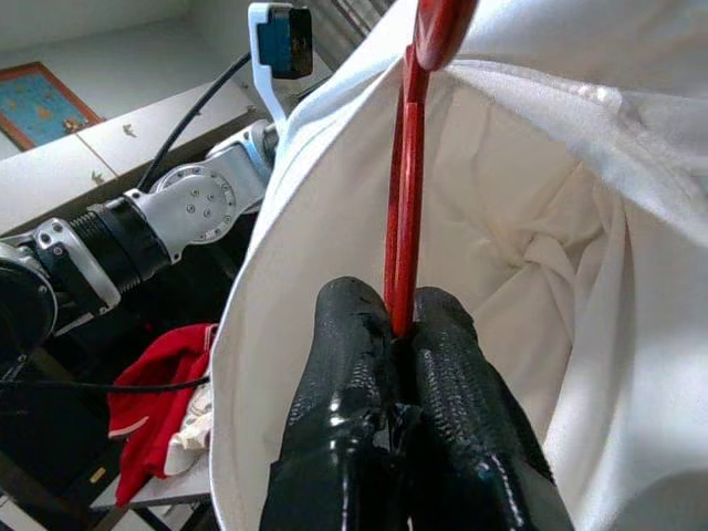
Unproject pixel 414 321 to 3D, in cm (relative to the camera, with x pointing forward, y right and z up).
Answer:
(8.0, 1.0, -1.0)

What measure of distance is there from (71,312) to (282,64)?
0.714 feet

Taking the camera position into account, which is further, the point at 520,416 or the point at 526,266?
the point at 526,266

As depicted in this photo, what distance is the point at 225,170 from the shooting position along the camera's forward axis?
0.352m

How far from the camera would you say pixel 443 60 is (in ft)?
0.239

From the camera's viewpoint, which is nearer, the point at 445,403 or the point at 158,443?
the point at 445,403

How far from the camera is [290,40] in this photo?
30.5 cm

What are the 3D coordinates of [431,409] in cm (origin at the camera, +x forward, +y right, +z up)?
(6.3, 1.1, -2.0)

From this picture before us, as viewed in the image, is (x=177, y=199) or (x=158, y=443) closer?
(x=177, y=199)

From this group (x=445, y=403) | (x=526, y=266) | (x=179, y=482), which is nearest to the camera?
(x=445, y=403)

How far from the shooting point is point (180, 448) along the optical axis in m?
0.802

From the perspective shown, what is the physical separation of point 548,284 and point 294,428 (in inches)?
8.26

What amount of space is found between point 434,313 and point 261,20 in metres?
0.287

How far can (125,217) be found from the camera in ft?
1.014

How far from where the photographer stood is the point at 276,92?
1.034ft

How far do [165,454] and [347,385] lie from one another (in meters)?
0.922

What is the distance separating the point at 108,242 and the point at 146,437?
2.444 ft

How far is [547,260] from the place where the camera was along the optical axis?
24.4 cm

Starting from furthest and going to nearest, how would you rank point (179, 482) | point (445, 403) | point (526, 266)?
point (179, 482) > point (526, 266) > point (445, 403)

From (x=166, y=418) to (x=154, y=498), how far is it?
0.459ft

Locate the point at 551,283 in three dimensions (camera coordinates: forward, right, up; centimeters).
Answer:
(23.6, 10.3, -1.0)

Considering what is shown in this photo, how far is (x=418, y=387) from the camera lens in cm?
6.8

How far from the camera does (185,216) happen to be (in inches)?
13.09
